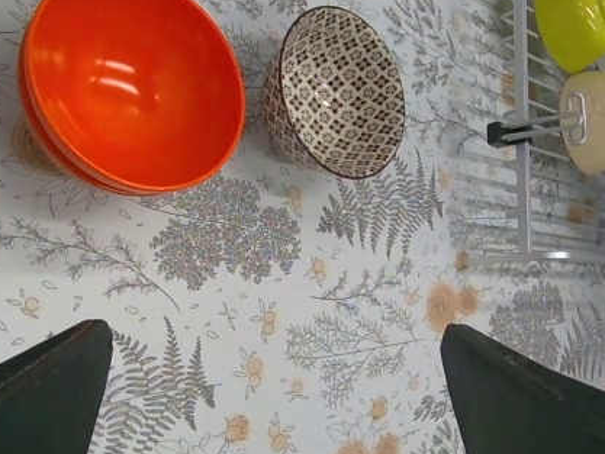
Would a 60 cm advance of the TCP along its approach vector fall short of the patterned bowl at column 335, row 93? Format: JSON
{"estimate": false}
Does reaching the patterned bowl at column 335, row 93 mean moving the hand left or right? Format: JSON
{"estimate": "right"}
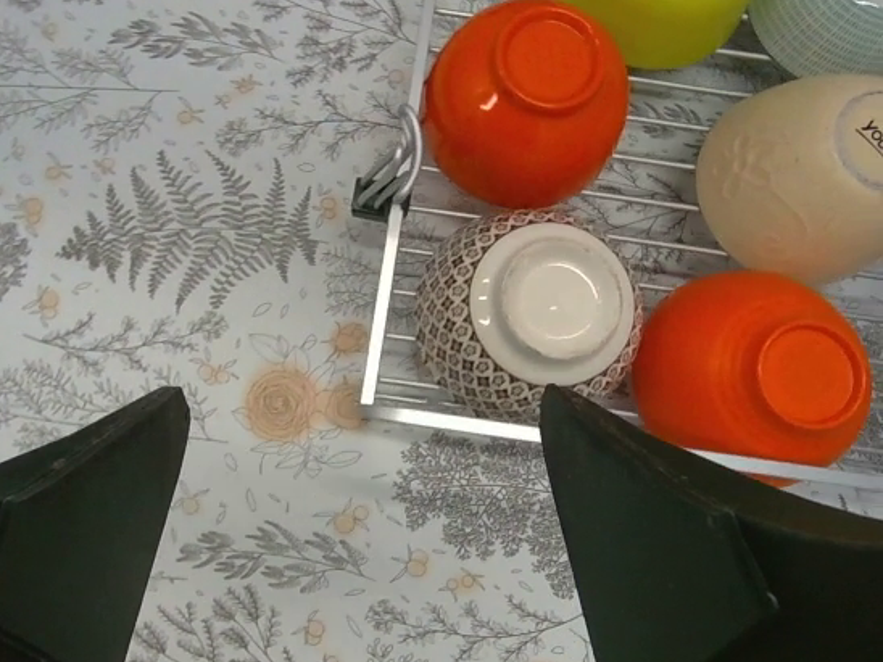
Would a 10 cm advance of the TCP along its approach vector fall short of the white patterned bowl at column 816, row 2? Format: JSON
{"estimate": true}
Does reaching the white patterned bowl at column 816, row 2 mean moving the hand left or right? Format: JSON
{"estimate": "right"}
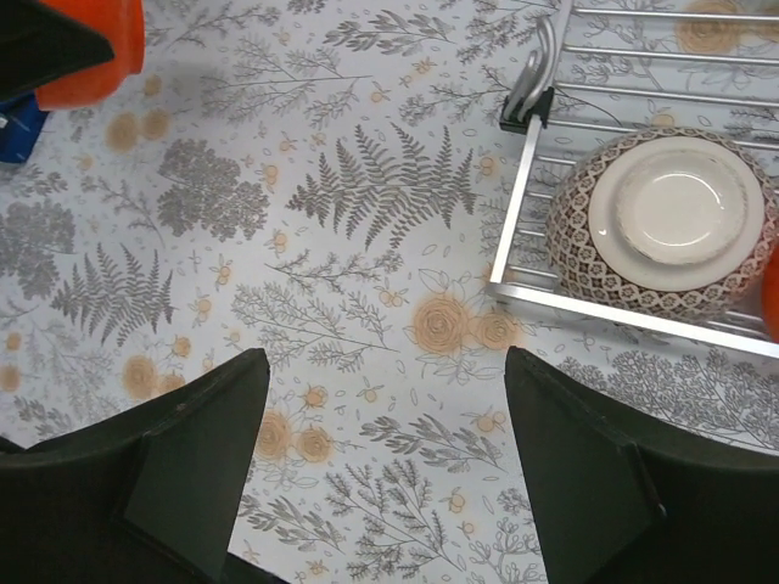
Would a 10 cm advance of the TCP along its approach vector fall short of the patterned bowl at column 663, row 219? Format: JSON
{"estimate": false}
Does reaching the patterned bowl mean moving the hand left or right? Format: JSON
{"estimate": "right"}
